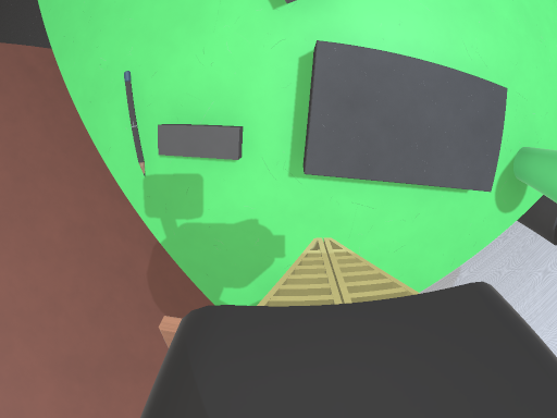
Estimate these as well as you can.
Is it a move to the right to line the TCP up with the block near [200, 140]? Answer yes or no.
no
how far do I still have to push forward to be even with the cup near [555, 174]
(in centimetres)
~4.6 cm
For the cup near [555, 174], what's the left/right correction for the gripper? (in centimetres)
27.1 cm to the right
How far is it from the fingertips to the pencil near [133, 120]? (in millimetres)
~239 mm
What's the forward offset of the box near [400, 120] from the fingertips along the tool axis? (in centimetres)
~9.5 cm
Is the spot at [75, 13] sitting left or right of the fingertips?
left
